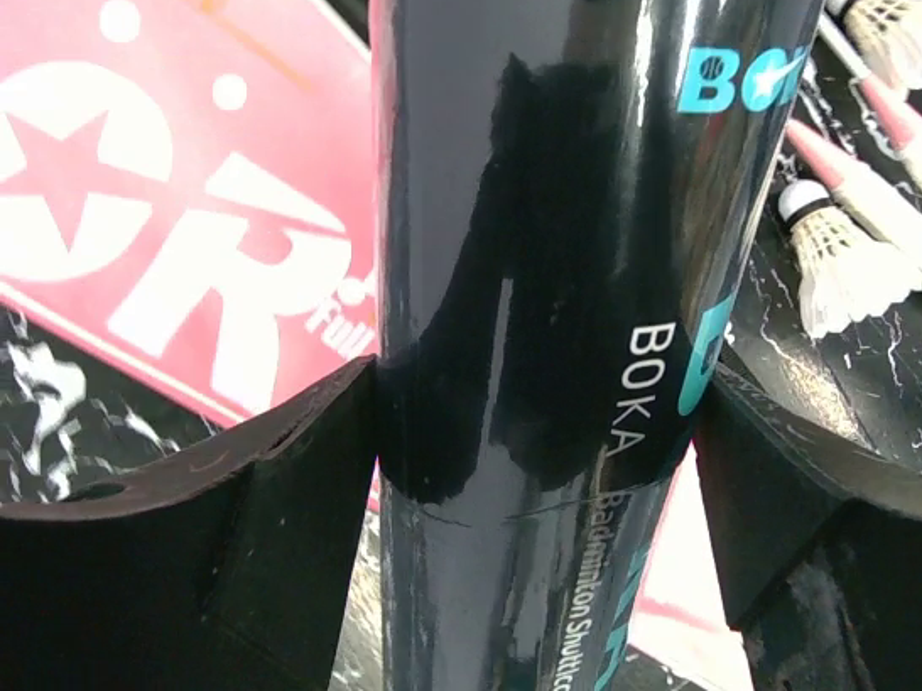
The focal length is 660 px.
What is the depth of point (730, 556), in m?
0.12
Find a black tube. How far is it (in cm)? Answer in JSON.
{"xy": [591, 41], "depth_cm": 7.6}
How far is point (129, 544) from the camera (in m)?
0.06
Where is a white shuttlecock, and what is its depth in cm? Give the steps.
Pixel: (856, 276)
Edges: (815, 181), (868, 316)
Size in the image = √((868 − 815)² + (316 − 181)²) = 145 px
Physical size ≈ 8.2 cm
Distance = focal length × physical size / size in the image = 660 × 8.2 / 145 = 37.3 cm
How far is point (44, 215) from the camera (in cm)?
30.4
